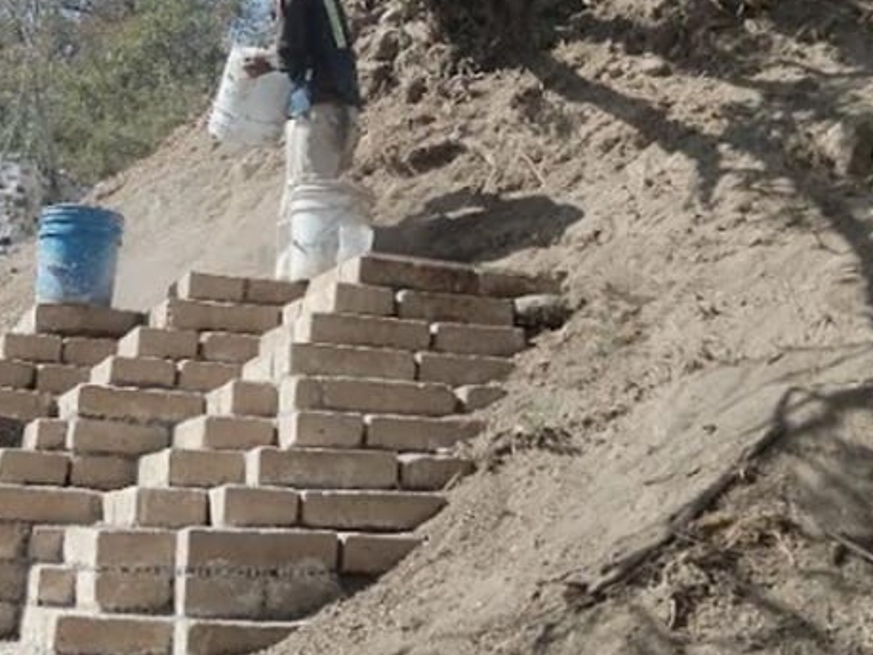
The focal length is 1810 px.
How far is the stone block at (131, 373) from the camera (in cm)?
612.1
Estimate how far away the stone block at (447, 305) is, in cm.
594.5
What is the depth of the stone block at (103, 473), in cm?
569.9
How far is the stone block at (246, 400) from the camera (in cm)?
555.9
